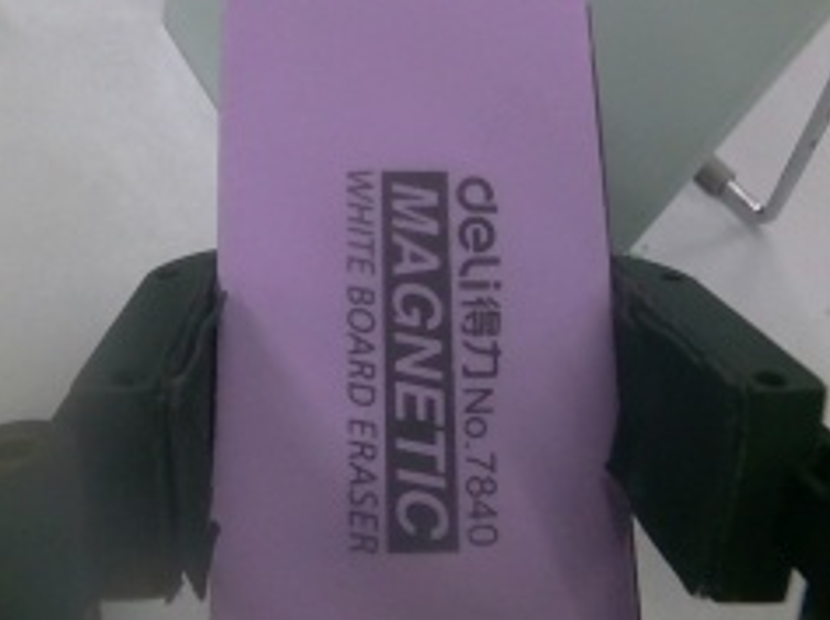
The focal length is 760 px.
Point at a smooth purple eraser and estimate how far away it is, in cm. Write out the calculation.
Position in the image: (422, 551)
Edge pixels: (225, 315), (611, 315)
Apparent size = 611 − 225 = 386 px
True size ≈ 4.5 cm
Depth = focal length × true size / apparent size = 760 × 4.5 / 386 = 8.9 cm
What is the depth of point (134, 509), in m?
0.07
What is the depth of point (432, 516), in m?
0.08
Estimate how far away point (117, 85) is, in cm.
29.4
